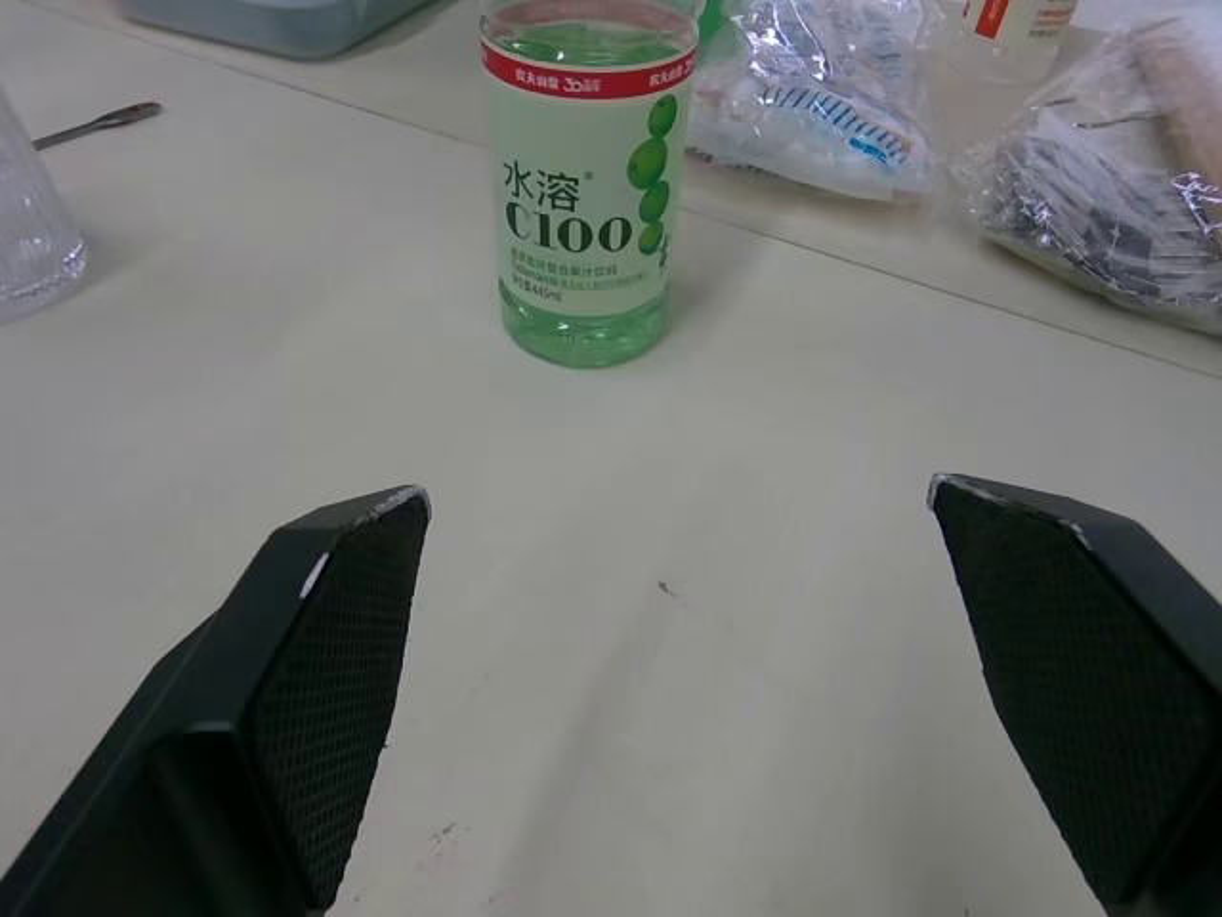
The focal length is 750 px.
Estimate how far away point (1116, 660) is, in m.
0.066
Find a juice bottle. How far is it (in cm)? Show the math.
Location: (583, 184)
Edge pixels: (495, 184), (676, 184)
Size in the image = 676 - 495 = 181 px
True size ≈ 5.6 cm
Depth = focal length · true size / size in the image = 750 · 5.6 / 181 = 23.2 cm
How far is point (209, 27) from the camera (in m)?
0.433
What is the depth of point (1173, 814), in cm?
6.1
